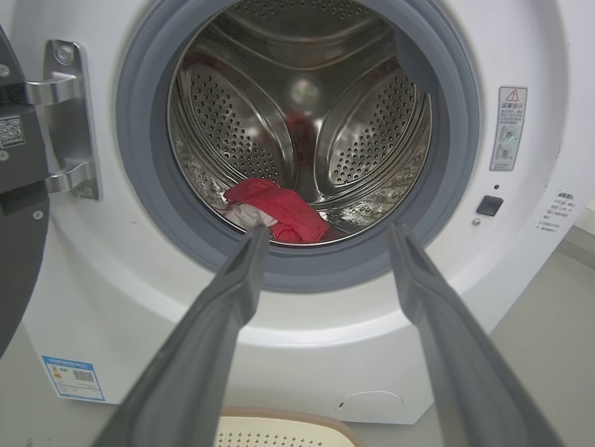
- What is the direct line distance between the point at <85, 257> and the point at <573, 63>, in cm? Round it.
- The 3D distance between the point at <85, 257> and the point at <573, 63> comes to 50 cm.
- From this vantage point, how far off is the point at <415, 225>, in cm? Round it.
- The estimated depth of the point at <415, 225> from the camera is 34 cm.
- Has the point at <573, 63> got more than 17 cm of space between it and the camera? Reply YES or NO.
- YES
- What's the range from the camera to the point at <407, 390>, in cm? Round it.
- The point at <407, 390> lies at roughly 49 cm from the camera.
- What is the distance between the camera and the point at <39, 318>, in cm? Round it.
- Measured from the camera, the point at <39, 318> is 41 cm away.
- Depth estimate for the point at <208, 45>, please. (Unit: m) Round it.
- From the lens, the point at <208, 45> is about 0.60 m away.
